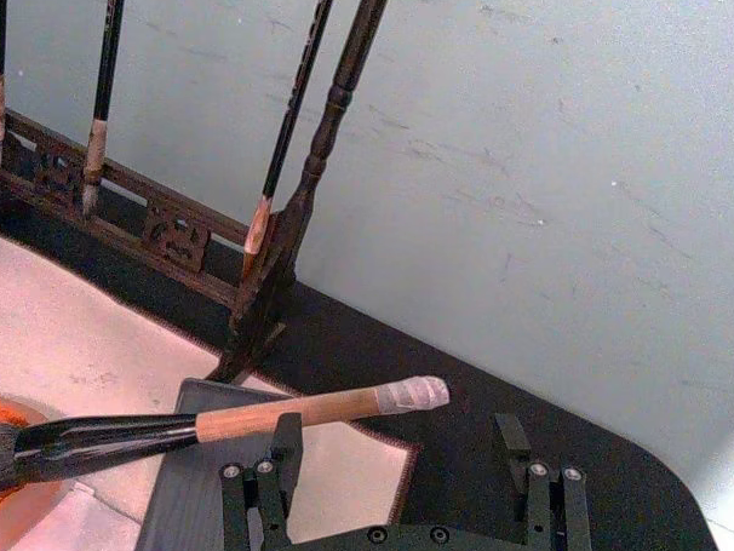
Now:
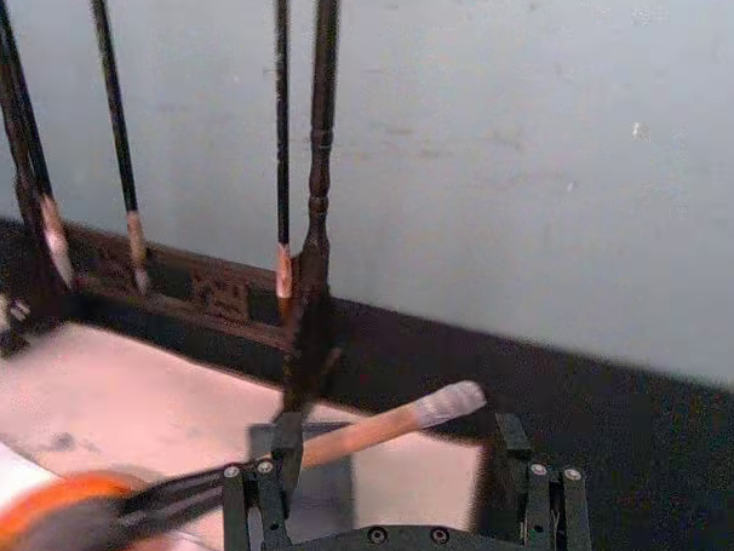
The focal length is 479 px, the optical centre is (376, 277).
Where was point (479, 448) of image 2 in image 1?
[406, 450]
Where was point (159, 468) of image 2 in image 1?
[60, 406]
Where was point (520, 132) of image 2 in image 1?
[510, 157]
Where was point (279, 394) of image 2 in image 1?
[211, 356]
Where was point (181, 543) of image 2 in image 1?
[75, 492]
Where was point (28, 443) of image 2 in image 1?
out of view
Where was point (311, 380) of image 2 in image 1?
[253, 348]
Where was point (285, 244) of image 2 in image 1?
[268, 197]
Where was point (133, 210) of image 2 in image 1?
[101, 117]
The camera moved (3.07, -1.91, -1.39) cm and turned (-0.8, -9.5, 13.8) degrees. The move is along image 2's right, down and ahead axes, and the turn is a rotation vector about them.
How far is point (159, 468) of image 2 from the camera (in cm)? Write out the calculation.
Match in image 1: (60, 406)
Lens distortion: small
With the camera's turn undone = (60, 406) rotated by (0.8, 9.5, -13.8) degrees = (198, 445)
Disparity in x = 198 - 159 = 39 px
Pixels from centre = 198 - 376 = -178 px
Depth = (focal length · move right - pixels from centre · move ahead) / disparity = (479 · 3.07 - (-178) · (-1.39)) / 39 = (1470.53 - 247.42) / 39 = 1223.11 / 39 = 31.4 cm
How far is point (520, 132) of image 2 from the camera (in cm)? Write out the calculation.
Match in image 1: (510, 157)
Lens distortion: small
With the camera's turn undone = (510, 157) rotated by (0.8, 9.5, -13.8) degrees = (564, 103)
Disparity in x = 564 - 520 = 44 px
Pixels from centre = 564 - 376 = 188 px
Depth = (focal length · move right - pixels from centre · move ahead) / disparity = (479 · 3.07 - 188 · (-1.39)) / 44 = (1470.53 - (-261.32)) / 44 = 1731.85 / 44 = 39.4 cm
